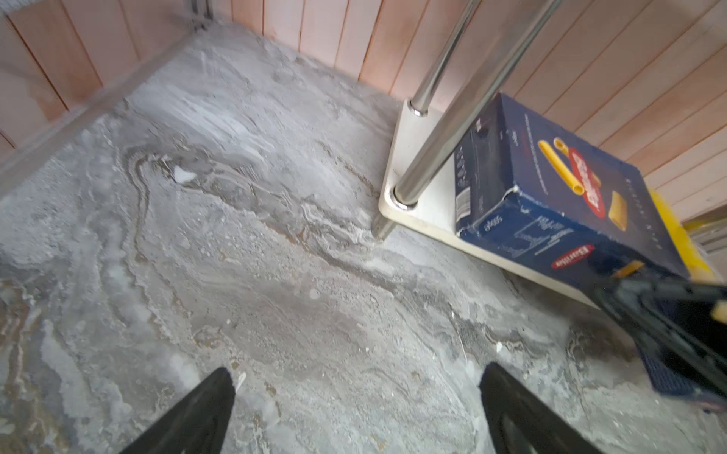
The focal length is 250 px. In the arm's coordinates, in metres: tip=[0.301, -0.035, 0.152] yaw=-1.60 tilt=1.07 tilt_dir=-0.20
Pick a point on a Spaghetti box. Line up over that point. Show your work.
Spaghetti box: at (556, 207)
Spot straight below the gripper: (302, 399)
Error right in the picture ≈ 0.172 m
Error up in the picture ≈ 0.119 m
Picture right, in the arm's axes = (cos(yaw), sin(yaw)) = (cos(-1.60), sin(-1.60)) = (-0.029, -1.000)
Picture up, in the arm's axes = (-sin(yaw), cos(yaw)) = (1.000, -0.029)
Move = error right · picture right + error up · picture up = 0.172 · (-0.029, -1.000) + 0.119 · (1.000, -0.029) = (0.114, -0.175) m
Goal = tip + move = (0.301, -0.035) + (0.114, -0.175) = (0.415, -0.210) m
Length of the move = √(0.114² + (-0.175)²) = 0.209 m
Lined up to begin with (within 0.02 m)? 0.209 ≥ 0.02, so no
